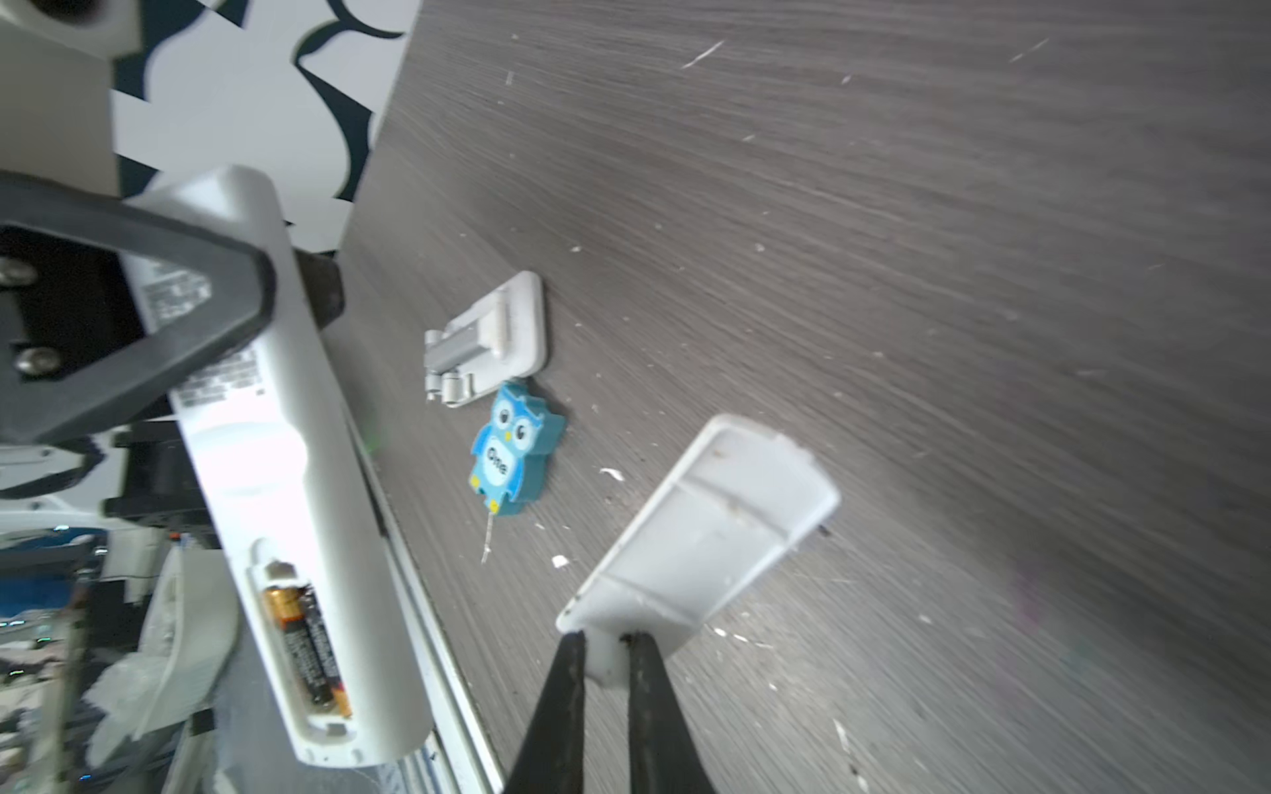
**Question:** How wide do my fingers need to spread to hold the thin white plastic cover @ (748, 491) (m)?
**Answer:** 0.024 m

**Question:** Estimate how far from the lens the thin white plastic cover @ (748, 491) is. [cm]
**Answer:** 7.4 cm

